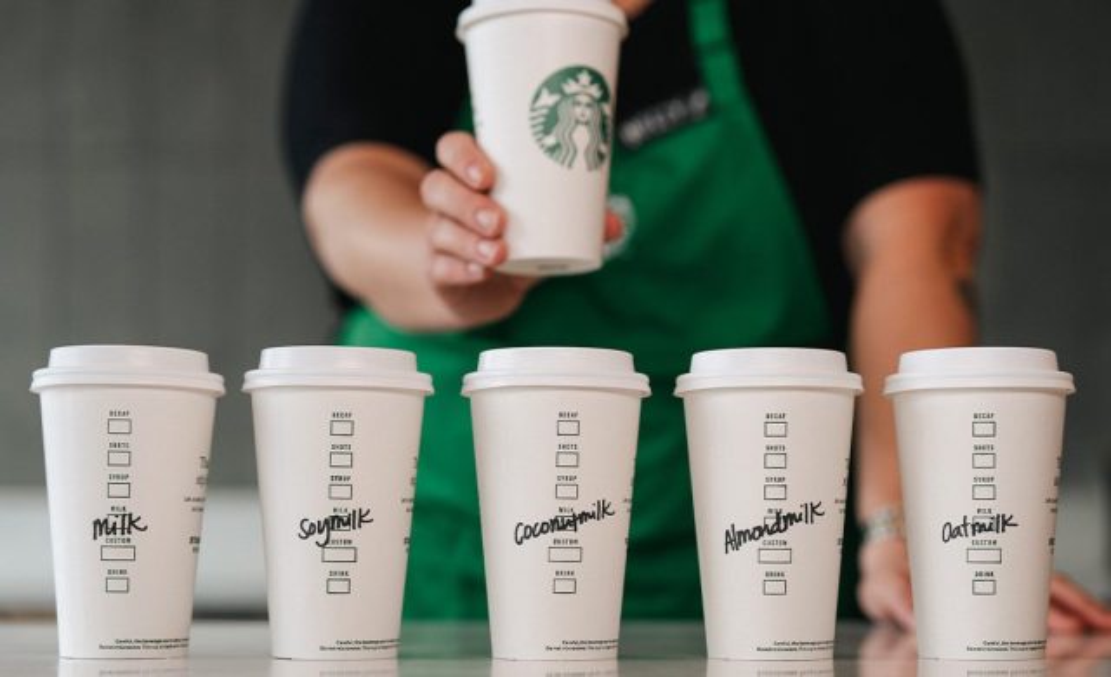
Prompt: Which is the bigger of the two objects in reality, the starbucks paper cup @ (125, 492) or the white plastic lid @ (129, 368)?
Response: starbucks paper cup

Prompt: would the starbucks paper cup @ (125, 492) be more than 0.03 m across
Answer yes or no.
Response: Yes

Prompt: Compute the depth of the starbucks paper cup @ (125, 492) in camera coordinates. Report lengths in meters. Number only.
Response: 1.120

